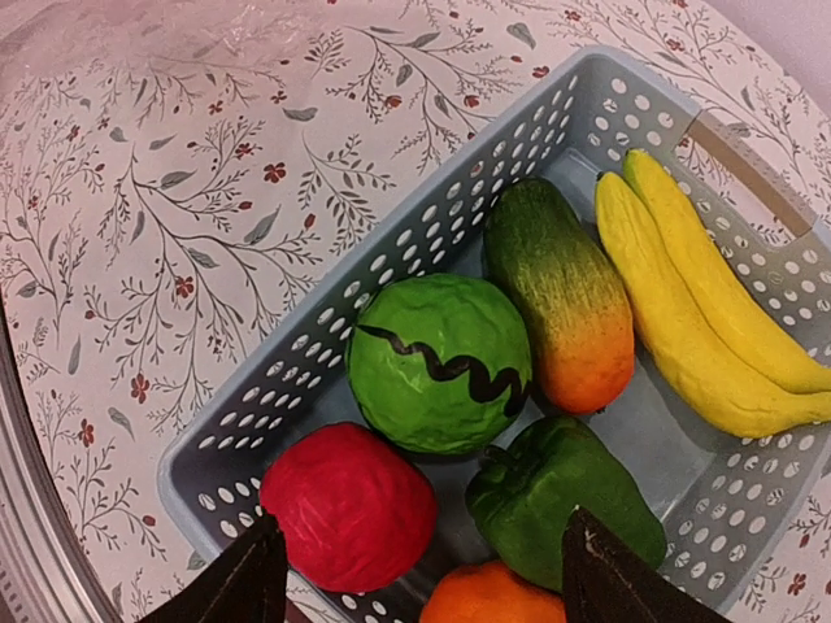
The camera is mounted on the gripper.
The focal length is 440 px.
What is the position of the green ball expressed in the camera frame? Axes: x forward, y right, z up. Answer in mm. (153, 12, -34)
